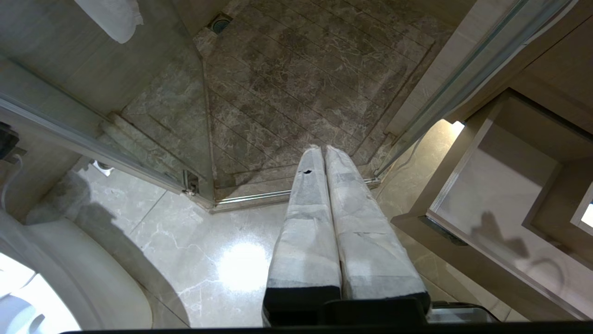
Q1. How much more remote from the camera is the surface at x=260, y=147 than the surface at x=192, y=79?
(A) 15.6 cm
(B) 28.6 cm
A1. A

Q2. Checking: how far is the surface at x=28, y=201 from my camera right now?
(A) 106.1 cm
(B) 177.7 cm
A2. A

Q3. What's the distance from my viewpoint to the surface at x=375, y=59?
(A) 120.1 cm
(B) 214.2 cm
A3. A

